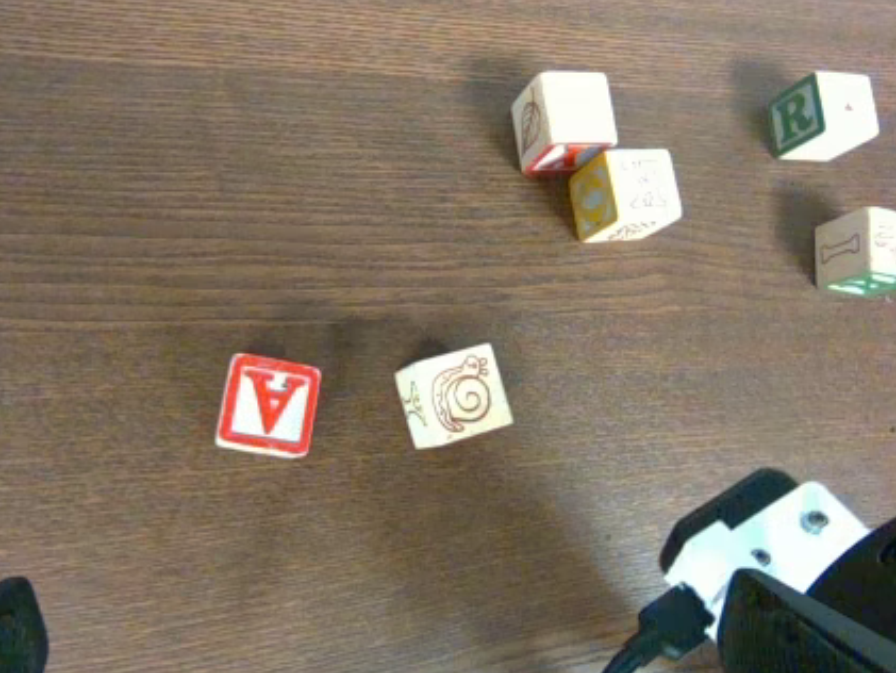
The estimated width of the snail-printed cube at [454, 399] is 3.6 cm.
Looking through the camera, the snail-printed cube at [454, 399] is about 24.4 cm away.
